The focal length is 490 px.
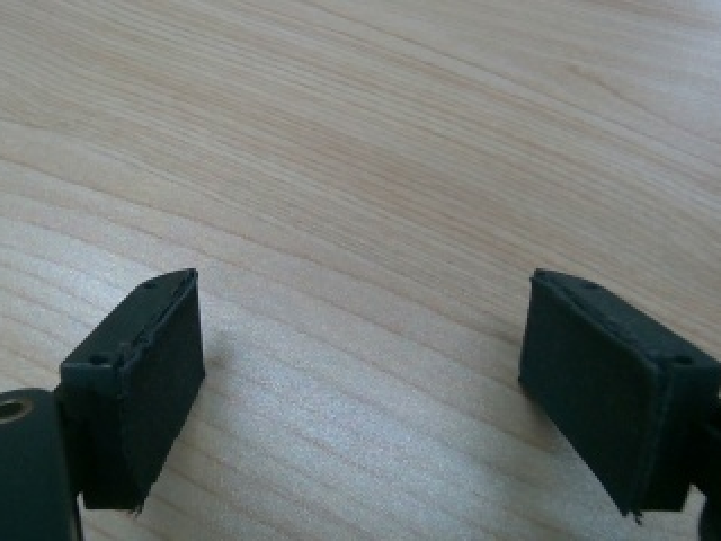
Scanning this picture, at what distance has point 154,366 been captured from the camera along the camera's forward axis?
68 mm

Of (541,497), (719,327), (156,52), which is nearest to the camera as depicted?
(541,497)

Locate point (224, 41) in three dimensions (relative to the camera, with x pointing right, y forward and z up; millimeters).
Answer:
(-45, 156, 75)

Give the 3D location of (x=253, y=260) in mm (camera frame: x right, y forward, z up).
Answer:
(-26, 117, 2)

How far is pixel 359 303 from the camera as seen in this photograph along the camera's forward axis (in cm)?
11.3

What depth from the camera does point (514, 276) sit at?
11.9 cm

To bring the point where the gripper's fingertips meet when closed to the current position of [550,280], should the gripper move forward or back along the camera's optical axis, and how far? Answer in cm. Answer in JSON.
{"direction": "back", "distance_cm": 2.8}

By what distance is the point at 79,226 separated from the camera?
0.12 m

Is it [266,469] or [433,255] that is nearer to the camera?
[266,469]

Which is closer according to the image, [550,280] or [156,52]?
[550,280]

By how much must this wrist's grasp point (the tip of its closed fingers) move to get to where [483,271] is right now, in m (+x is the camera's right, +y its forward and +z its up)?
(0.029, 0.007, 0.006)

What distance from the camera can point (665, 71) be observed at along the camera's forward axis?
0.522 ft

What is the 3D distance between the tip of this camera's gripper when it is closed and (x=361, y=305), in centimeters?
0.2

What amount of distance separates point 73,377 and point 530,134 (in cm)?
12.9

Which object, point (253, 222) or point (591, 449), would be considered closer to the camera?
point (591, 449)

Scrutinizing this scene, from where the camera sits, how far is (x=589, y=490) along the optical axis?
0.318 ft

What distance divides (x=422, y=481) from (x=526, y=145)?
0.09 meters

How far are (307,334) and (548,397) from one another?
0.05 meters

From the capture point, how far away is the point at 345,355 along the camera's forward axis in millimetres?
107

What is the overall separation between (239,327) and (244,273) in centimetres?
1.4

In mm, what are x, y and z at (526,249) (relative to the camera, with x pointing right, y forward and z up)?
(40, 123, 5)

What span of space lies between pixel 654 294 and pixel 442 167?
0.06 m

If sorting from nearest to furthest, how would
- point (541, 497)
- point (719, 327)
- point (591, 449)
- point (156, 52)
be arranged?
point (591, 449), point (541, 497), point (719, 327), point (156, 52)

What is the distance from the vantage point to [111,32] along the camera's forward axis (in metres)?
0.16

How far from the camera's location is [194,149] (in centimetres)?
13.3

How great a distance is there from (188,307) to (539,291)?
0.06 metres

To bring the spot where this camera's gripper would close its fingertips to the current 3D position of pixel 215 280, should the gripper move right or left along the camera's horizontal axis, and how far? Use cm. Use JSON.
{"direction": "left", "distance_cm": 3.4}
